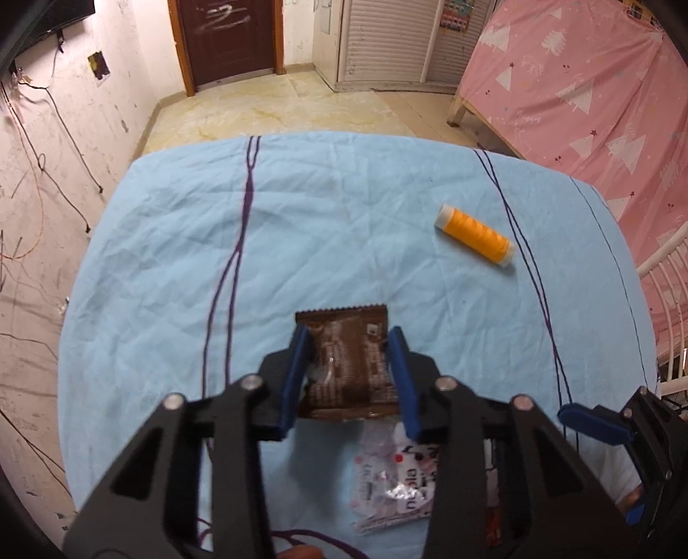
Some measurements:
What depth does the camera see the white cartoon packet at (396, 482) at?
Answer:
8.2 centimeters
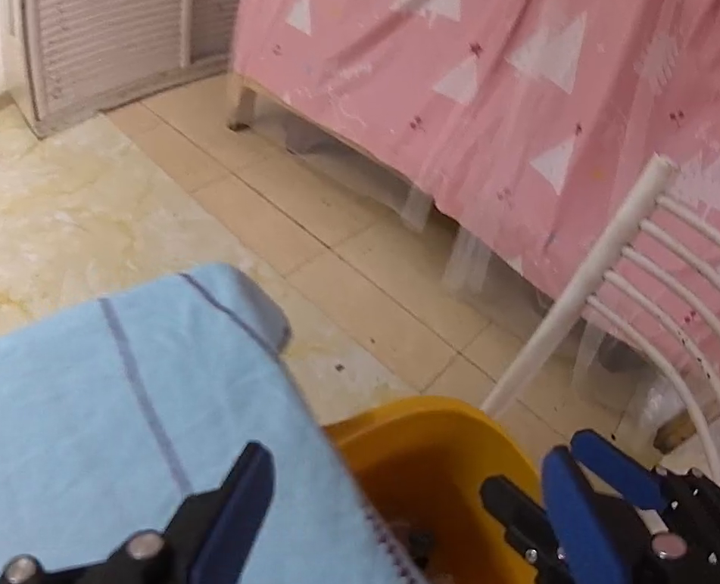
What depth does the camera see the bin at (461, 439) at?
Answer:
40.6 centimeters
